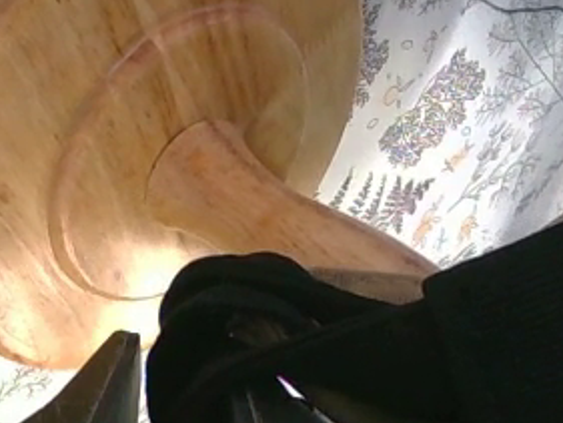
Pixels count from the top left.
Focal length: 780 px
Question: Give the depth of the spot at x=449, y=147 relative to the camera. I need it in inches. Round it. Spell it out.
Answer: Sixteen inches.

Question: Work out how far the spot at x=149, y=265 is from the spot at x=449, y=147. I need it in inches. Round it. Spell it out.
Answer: Nine inches.

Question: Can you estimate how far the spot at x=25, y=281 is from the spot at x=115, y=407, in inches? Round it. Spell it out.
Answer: Four inches.

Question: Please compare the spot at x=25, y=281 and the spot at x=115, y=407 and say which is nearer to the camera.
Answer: The spot at x=115, y=407.

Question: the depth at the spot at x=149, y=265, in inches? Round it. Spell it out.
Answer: Nine inches.

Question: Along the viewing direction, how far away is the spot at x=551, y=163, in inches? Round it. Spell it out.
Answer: Twenty-one inches.

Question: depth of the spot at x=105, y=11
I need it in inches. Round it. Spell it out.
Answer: Seven inches.

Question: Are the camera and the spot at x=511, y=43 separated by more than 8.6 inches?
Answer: Yes.

